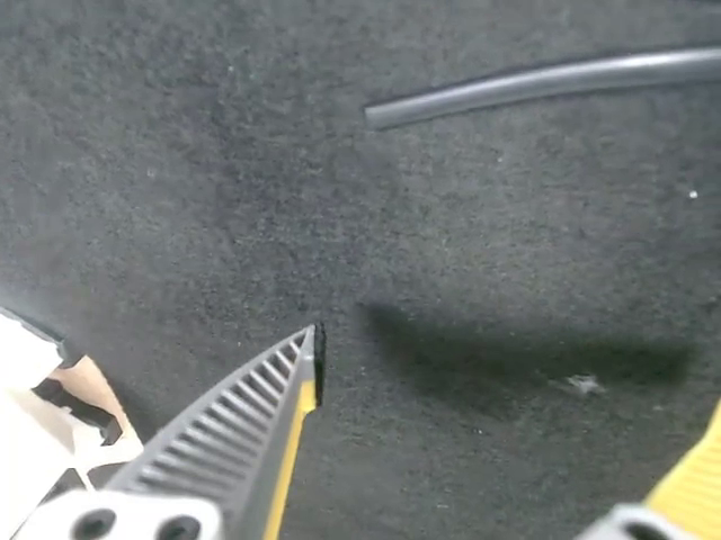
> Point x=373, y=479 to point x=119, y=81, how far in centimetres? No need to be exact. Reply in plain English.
In the real scene, point x=373, y=479 and point x=119, y=81 are separated by 15cm, point to point.
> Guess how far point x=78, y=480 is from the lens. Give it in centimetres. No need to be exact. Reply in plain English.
From the viewpoint of this photo, point x=78, y=480 is 29cm away.
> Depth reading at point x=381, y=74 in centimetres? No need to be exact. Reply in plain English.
In this image, the depth of point x=381, y=74 is roughly 10cm.
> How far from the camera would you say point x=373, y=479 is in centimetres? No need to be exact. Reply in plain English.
Measured from the camera, point x=373, y=479 is 19cm away.
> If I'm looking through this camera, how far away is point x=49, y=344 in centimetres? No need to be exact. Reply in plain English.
The depth of point x=49, y=344 is 20cm.
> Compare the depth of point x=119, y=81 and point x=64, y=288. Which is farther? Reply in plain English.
Seen from the camera, of point x=119, y=81 and point x=64, y=288 the further one is point x=64, y=288.
